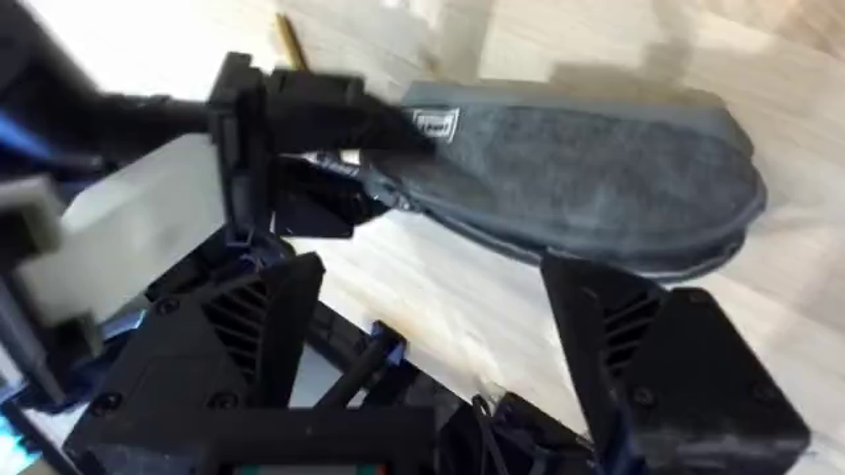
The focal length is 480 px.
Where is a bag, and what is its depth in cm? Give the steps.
Location: (596, 172)
Opposite edges: (367, 155), (764, 203)
Span in the image = √((764 − 367)² + (203 − 155)²) = 400 px
Physical span ≈ 20.6 cm
Distance = focal length × physical span / span in the image = 480 × 20.6 / 400 = 24.7 cm
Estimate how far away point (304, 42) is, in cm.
39.9
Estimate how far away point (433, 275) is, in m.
0.469
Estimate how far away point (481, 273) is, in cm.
43.1
